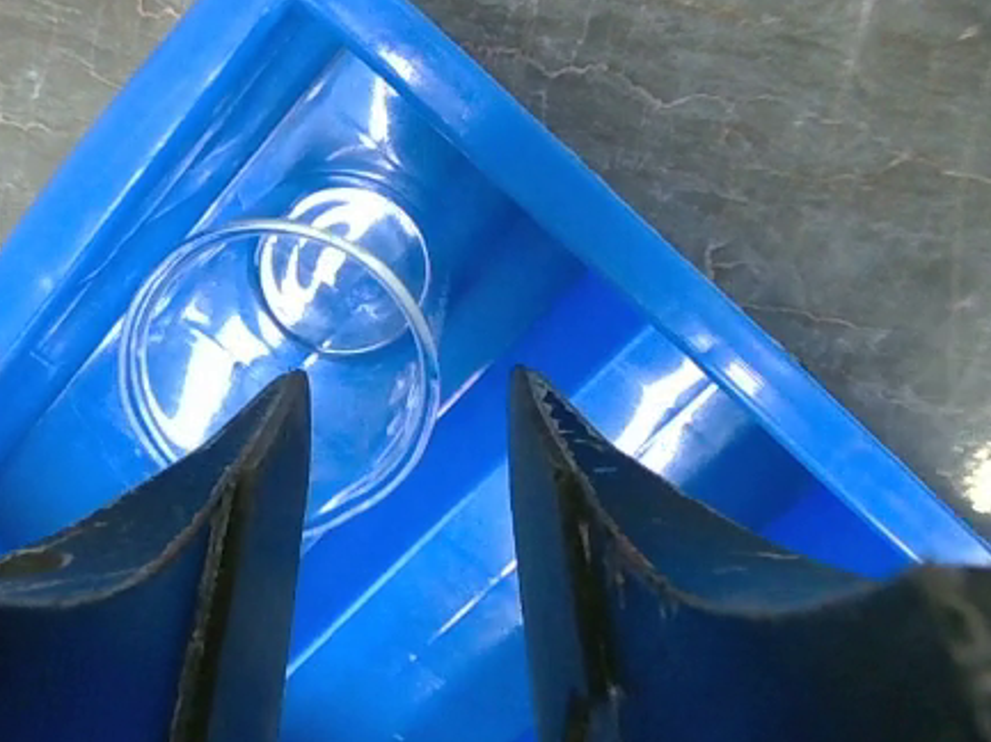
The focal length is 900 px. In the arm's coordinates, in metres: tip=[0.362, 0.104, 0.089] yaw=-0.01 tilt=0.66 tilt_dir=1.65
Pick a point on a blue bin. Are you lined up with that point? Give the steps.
Blue bin: pixel (397, 617)
Going straight down, the gripper lands at: (433, 288)
Gap right in the picture ≈ -0.011 m
Gap up in the picture ≈ -0.095 m
Picture right, in the arm's axes = (cos(yaw), sin(yaw)) = (cos(-0.01), sin(-0.01)) = (1.000, -0.010)
Picture up, in the arm's axes = (-sin(yaw), cos(yaw)) = (0.010, 1.000)
Move = gap right × picture right + gap up × picture up = -0.011 × (1.000, -0.010) + (-0.095) × (0.010, 1.000) = (-0.012, -0.095) m
New position = tip + move = (0.362, 0.104) + (-0.012, -0.095) = (0.350, 0.009) m
Length of the move = √((-0.012)² + (-0.095)²) = 0.096 m
Lined up (within 0.02 m)? 0.096 ≥ 0.02, so no
